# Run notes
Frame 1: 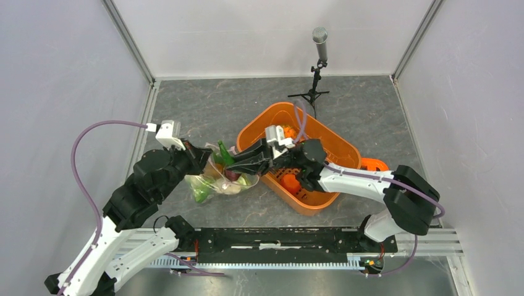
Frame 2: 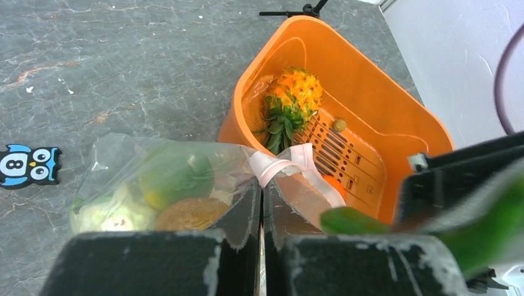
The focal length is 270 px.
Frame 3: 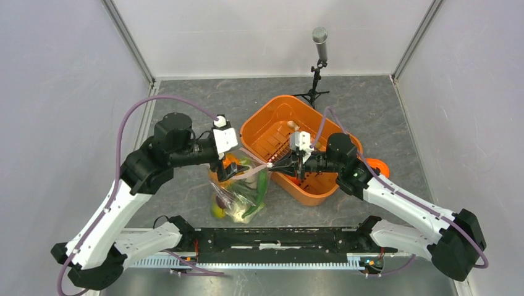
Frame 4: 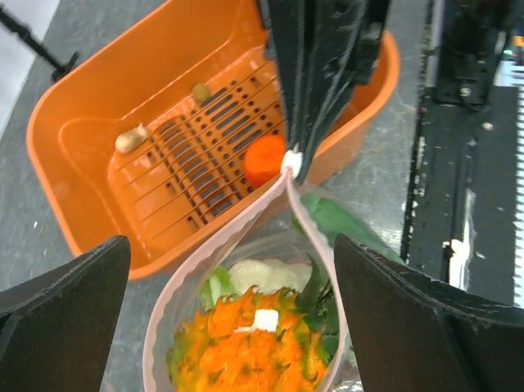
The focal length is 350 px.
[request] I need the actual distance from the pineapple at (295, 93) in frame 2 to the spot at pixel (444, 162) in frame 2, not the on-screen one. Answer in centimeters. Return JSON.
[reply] {"answer_cm": 27}
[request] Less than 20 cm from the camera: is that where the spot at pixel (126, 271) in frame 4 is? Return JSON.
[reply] {"answer": true}
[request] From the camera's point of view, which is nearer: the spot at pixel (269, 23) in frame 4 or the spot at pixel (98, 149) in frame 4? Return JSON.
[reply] {"answer": "spot at pixel (269, 23) in frame 4"}
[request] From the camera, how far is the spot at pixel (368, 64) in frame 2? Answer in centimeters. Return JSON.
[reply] {"answer_cm": 46}
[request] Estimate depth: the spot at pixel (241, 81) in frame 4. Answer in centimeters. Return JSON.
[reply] {"answer_cm": 54}
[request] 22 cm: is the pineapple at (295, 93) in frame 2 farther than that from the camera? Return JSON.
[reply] {"answer": true}
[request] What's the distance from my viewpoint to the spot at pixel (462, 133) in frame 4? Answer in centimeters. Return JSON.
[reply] {"answer_cm": 48}
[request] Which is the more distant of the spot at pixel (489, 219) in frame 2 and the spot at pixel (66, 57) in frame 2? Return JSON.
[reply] {"answer": "spot at pixel (66, 57) in frame 2"}
